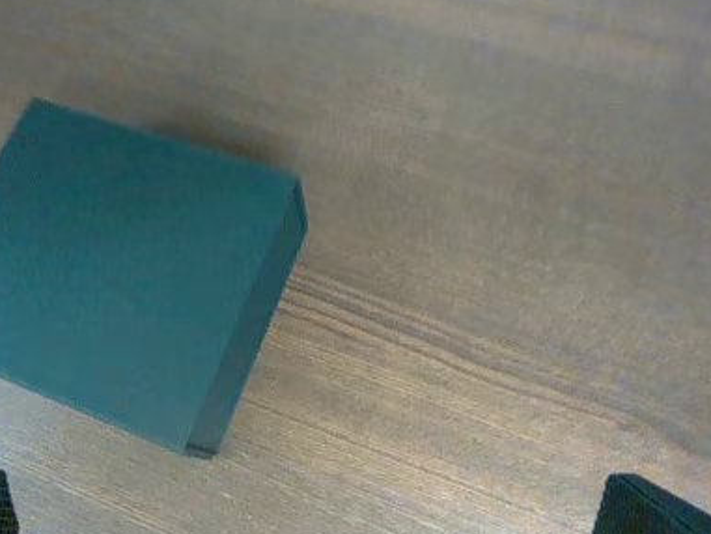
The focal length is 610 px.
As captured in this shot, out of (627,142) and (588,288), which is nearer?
(588,288)

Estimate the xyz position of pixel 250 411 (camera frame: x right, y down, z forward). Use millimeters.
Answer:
(-74, 102, 419)

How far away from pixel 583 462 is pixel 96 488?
0.330 metres

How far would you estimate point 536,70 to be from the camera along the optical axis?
0.510 m

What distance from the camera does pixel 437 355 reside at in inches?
16.99

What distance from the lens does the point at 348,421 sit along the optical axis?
0.417 metres

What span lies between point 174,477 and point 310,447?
96mm

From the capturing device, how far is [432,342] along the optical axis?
1.426 ft

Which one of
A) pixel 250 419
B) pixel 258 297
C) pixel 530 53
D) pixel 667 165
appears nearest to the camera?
pixel 258 297

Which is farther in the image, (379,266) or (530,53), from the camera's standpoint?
(530,53)

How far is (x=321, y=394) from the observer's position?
0.423m

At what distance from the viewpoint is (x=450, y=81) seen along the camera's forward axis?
0.507 meters

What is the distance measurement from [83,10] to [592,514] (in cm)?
58.0

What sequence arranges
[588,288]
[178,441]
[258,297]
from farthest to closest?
[588,288]
[258,297]
[178,441]

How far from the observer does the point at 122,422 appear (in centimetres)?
33.4

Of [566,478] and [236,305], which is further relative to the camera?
[566,478]

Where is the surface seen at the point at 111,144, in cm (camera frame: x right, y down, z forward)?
(-16.4, -8.2, 39.4)

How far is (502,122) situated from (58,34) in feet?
1.304

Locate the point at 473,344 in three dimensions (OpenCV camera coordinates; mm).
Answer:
(82, 55, 435)

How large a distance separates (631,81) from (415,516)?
376 mm

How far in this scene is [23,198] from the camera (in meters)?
0.381

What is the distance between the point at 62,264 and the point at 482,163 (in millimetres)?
314

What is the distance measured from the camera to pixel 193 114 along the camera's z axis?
0.500 metres
